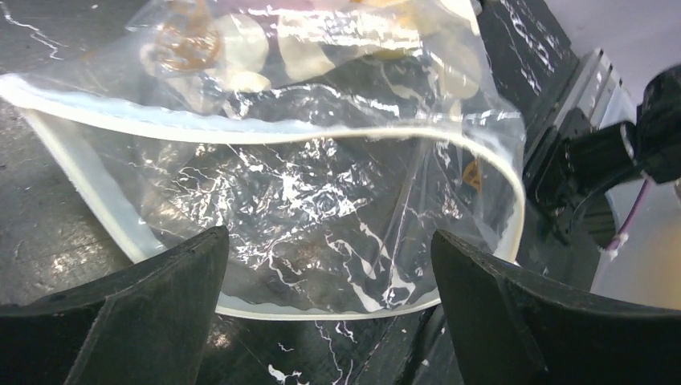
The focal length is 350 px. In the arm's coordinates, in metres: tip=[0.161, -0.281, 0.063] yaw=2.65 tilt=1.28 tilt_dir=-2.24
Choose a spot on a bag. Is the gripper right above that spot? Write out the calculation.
Bag: pixel (339, 174)
Going straight down, the gripper lands at: (281, 256)
Offset right in the picture ≈ 0.036 m
Offset up in the picture ≈ 0.057 m
Picture right, in the arm's axes = (cos(yaw), sin(yaw)) = (cos(2.65), sin(2.65)) = (-0.882, 0.472)
Picture up, in the arm's axes = (-sin(yaw), cos(yaw)) = (-0.472, -0.882)
Move = offset right × picture right + offset up × picture up = 0.036 × (-0.882, 0.472) + 0.057 × (-0.472, -0.882) = (-0.059, -0.033) m
Target = tip + move = (0.161, -0.281) + (-0.059, -0.033) = (0.102, -0.314) m
Distance to move = √((-0.059)² + (-0.033)²) = 0.068 m
Lined up (within 0.02 m)? 0.068 ≥ 0.02, so no
